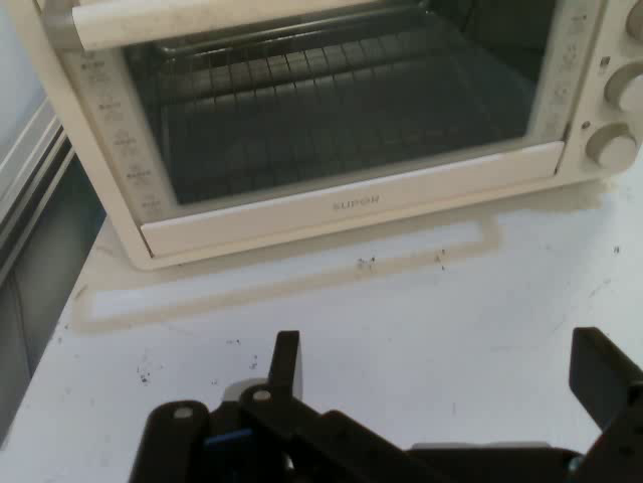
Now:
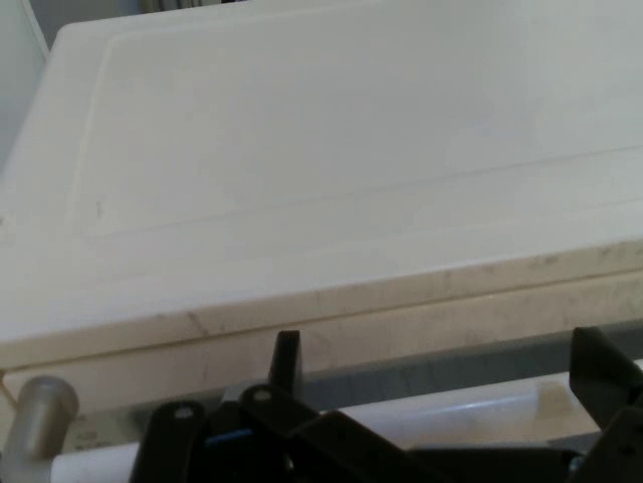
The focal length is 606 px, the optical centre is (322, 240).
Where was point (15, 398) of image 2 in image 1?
[40, 8]
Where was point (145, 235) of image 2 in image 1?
out of view
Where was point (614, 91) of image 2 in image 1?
out of view
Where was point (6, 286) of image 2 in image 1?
out of view
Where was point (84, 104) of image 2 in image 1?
out of view
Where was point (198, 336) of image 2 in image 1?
out of view
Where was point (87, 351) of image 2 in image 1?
out of view
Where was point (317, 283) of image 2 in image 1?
out of view
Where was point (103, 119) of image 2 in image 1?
out of view
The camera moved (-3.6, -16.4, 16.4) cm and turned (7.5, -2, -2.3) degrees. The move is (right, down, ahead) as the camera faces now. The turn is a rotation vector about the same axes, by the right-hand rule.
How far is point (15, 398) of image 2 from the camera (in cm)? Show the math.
In image 1: (40, 8)
Lens distortion: small
With the camera's turn undone = (40, 8) rotated by (-7.5, 2, 2.3) degrees = (84, 88)
Shift in y = 88 - 398 = -310 px
Pixels from centre = 88 - 240 = -152 px
Depth = (focal length × move down - pixels from centre × move ahead) / shift = (606 × (-16.4) - (-152) × 16.4) / (-310) = (-9938.4 - (-2492.8)) / (-310) = -7445.6 / (-310) = 24.0 cm
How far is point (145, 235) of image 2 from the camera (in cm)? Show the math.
In image 1: out of view, so can't triangulate
Estimated depth ≈ 26.5 cm
